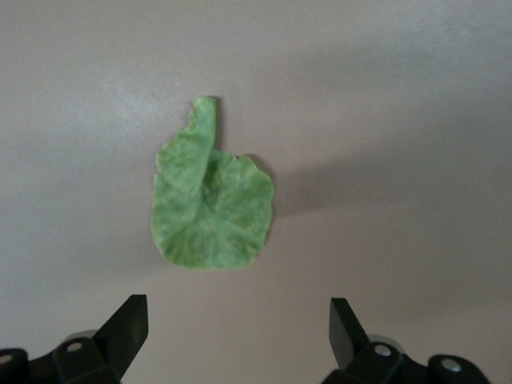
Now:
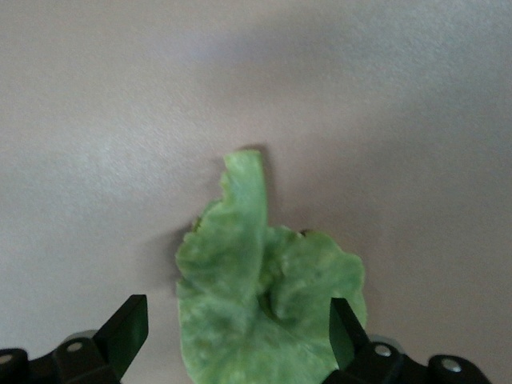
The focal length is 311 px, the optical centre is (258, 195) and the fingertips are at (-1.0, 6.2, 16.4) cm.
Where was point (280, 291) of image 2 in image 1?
[219, 194]
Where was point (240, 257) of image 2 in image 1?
[195, 163]
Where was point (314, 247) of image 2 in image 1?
[242, 166]
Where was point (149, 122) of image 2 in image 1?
[151, 71]
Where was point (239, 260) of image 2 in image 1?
[194, 165]
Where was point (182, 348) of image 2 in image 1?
[151, 221]
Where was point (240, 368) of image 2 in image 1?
[187, 241]
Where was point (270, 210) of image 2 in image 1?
[217, 139]
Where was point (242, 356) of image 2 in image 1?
[189, 233]
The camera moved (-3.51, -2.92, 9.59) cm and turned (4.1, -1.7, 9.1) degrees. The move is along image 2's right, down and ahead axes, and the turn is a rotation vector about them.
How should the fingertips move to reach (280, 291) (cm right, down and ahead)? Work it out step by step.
Match in image 1: (219, 194)
Lens distortion: small
Corrected for the turn = (219, 194) rotated by (-4.1, 1.7, -9.1) degrees = (230, 222)
Disparity in y = 222 - 291 = -69 px
Pixels from centre = 222 - 195 = 27 px
Depth = (focal length * move down - pixels from centre * move ahead) / disparity = (311 * (-2.92) - 27 * 9.59) / (-69) = (-908.12 - 258.93) / (-69) = -1167.05 / (-69) = 16.9 cm
Right of the camera = (x - centre x) * depth / focal length = (280 - 258) * 16.9 / 311 = 1.2 cm
Down from the camera = (y - centre y) * depth / focal length = (291 - 195) * 16.9 / 311 = 5.2 cm
Offset = (right, down, depth) - fingertips = (1.2, 5.2, 16.9) - (-1.0, 6.2, 16.4) = (2.2, -1.0, 0.5) cm
Between the fingers? maybe
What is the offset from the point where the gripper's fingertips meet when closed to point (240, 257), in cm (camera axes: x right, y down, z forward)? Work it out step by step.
Match in image 1: (195, 163)
Lens distortion: small
Corrected for the turn = (195, 163) rotated by (-4.1, 1.7, -9.1) degrees = (202, 195)
Disparity in y = 195 - 257 = -62 px
Pixels from centre = 195 - 195 = 0 px
Depth = (focal length * move down - pixels from centre * move ahead) / disparity = (311 * (-2.92) - 0 * 9.59) / (-62) = (-908.12 - 0) / (-62) = -908.12 / (-62) = 14.6 cm
Right of the camera = (x - centre x) * depth / focal length = (240 - 258) * 14.6 / 311 = -0.8 cm
Down from the camera = (y - centre y) * depth / focal length = (257 - 195) * 14.6 / 311 = 2.9 cm
Offset = (right, down, depth) - fingertips = (-0.8, 2.9, 14.6) - (-1.0, 6.2, 16.4) = (0.2, -3.3, -1.8) cm
Between the fingers? no
